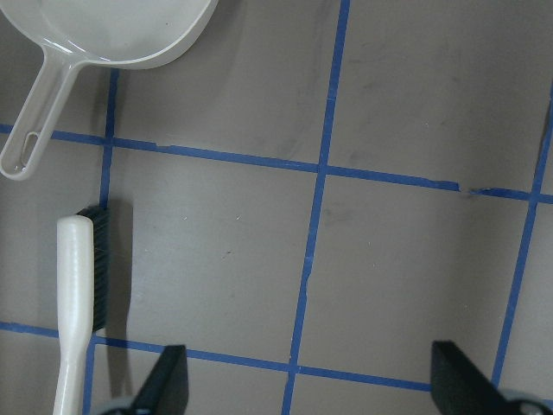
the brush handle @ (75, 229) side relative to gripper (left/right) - Left.
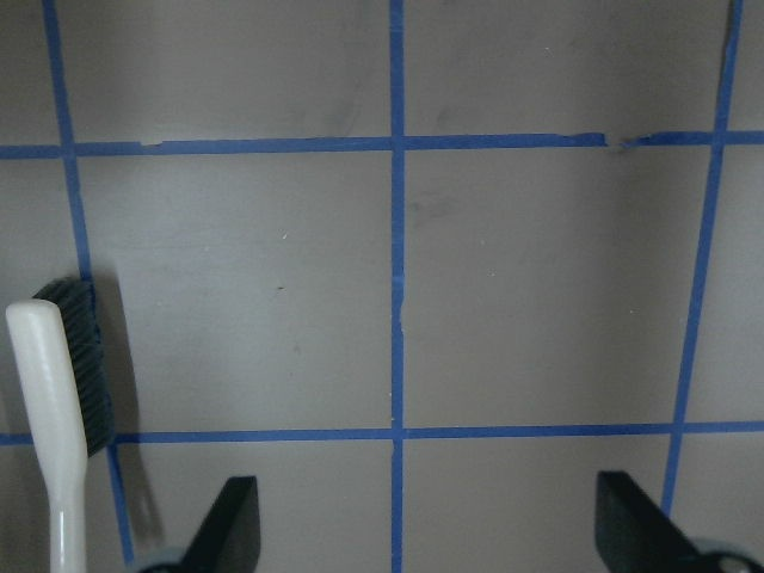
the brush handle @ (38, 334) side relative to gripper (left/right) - Left.
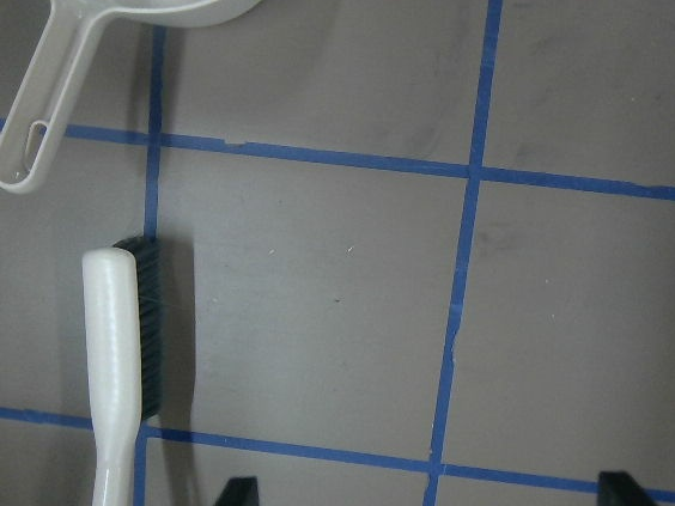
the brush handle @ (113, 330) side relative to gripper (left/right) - Left.
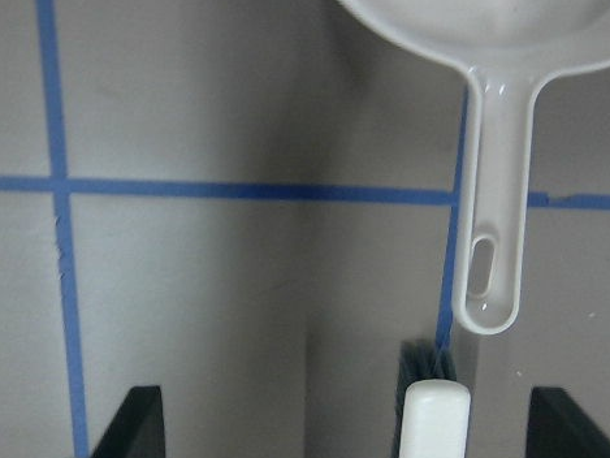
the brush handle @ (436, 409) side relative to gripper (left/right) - Right.
